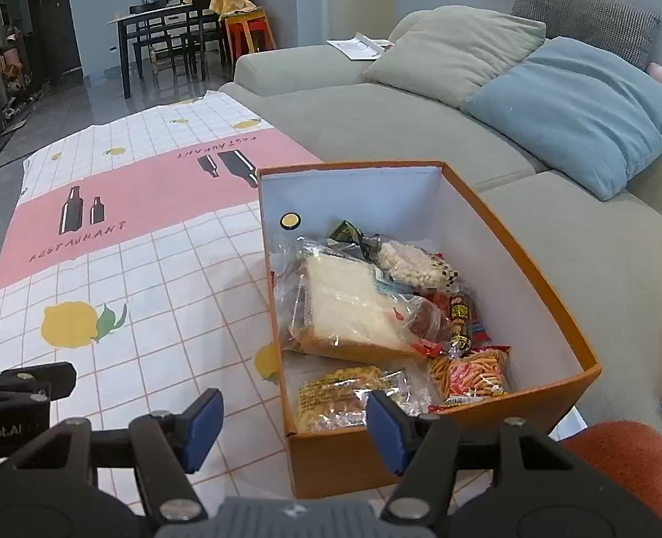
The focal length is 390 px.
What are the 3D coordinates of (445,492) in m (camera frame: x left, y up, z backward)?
(-0.021, -0.039, -0.059)

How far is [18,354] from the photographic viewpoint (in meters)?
0.324

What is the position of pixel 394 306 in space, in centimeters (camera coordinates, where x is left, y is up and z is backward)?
(-5.6, -3.2, -33.7)

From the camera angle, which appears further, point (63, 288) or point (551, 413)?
point (63, 288)

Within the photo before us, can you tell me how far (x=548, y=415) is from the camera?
0.217 metres

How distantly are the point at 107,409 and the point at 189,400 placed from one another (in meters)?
0.080

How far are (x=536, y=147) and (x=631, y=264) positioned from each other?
333mm

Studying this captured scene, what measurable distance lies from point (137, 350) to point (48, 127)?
3.257 metres

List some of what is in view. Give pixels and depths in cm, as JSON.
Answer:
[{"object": "grey sofa", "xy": [380, 113], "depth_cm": 85.4}, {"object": "blue pillow", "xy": [583, 111], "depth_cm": 62.3}, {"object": "orange box", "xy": [541, 285], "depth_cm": 26.9}, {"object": "yellow crunchy pack", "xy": [344, 395], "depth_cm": 29.1}, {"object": "tan pillow", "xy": [453, 54], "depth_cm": 91.5}]

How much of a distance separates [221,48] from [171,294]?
3502 millimetres

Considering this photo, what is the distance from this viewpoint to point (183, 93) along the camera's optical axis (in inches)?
108.81

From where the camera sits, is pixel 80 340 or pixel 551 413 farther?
pixel 80 340

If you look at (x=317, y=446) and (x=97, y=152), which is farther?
(x=97, y=152)

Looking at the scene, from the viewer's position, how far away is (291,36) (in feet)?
7.977

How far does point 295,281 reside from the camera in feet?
1.128

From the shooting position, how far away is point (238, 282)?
42.1cm

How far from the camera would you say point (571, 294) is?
1.365 ft

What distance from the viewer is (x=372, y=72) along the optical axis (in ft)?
3.607
